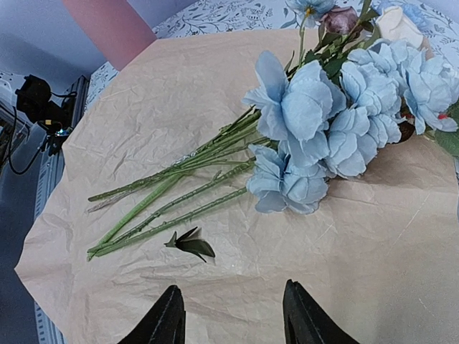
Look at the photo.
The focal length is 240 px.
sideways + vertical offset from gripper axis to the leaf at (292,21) Right 104 mm, up 165 mm
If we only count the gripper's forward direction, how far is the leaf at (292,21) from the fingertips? 362 mm
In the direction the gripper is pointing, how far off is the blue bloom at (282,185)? 104 mm
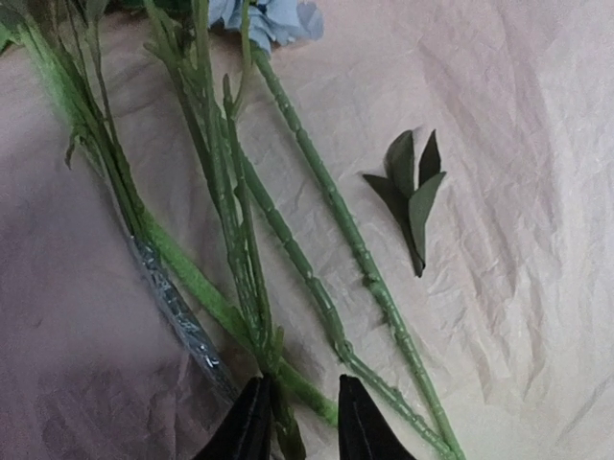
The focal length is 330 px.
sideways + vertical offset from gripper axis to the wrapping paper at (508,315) Right 87 mm, up 2 mm
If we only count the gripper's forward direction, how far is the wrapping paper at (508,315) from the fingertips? 27 mm
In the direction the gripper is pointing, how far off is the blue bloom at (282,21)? 73 mm
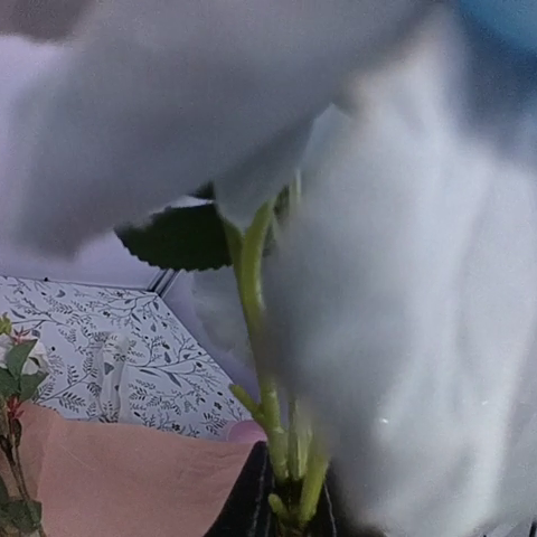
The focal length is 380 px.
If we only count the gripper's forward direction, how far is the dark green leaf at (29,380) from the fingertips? 183 mm
